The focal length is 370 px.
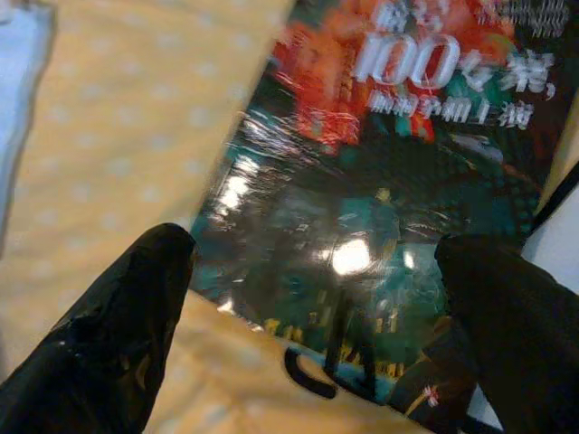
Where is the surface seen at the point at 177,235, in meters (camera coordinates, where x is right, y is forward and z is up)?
(-0.029, 0.095, -0.005)

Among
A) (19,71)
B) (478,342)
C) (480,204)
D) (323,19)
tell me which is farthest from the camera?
(19,71)

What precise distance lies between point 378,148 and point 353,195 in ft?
0.073

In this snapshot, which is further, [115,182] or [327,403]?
[115,182]

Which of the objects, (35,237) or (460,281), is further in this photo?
(35,237)

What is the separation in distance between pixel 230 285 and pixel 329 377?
0.056m

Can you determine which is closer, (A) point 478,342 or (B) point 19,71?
(A) point 478,342

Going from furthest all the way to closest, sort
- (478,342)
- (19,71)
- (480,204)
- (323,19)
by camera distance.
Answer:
(19,71) → (323,19) → (480,204) → (478,342)

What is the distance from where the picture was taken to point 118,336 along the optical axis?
0.203 ft

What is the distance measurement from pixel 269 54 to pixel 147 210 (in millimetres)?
102

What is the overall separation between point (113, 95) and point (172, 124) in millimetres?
42

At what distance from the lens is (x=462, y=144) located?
0.137 metres

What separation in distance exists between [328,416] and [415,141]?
0.362 ft

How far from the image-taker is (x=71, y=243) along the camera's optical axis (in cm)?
19.7

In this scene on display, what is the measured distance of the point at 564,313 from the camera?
0.206 ft

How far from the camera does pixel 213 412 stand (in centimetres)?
15.5

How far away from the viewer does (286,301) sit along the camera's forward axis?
149mm

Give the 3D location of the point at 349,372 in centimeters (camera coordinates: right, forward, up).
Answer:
(2.2, 13.3, -5.7)

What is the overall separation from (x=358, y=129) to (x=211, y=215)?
0.258ft

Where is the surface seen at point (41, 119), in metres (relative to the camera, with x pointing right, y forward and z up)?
(-0.144, 0.212, 0.055)

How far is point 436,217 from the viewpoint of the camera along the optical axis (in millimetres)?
133

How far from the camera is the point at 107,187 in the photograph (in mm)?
197

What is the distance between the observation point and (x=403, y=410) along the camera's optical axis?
0.403 feet
